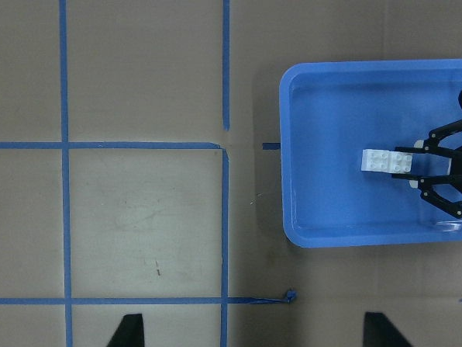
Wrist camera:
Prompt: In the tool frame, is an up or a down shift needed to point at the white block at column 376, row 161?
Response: up

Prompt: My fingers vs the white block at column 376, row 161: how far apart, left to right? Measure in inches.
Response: 8.1 in right

